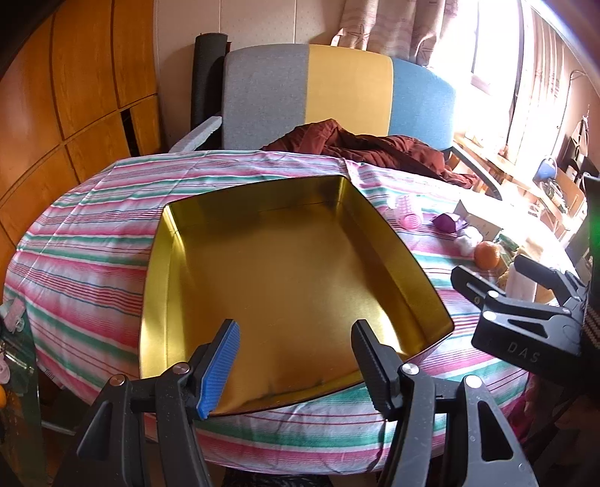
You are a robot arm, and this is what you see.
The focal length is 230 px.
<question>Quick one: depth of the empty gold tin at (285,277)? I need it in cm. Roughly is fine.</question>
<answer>Approximately 27 cm.</answer>
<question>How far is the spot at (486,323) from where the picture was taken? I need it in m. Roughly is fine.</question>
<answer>I'd say 0.08 m.</answer>
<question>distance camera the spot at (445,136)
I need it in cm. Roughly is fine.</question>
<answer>The depth is 83 cm.</answer>
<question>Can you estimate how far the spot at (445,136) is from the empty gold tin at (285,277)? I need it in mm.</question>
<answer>Just about 1138 mm.</answer>
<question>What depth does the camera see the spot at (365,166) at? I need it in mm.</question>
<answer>Around 494 mm.</answer>
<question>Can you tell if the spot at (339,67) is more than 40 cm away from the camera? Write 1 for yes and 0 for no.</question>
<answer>1</answer>
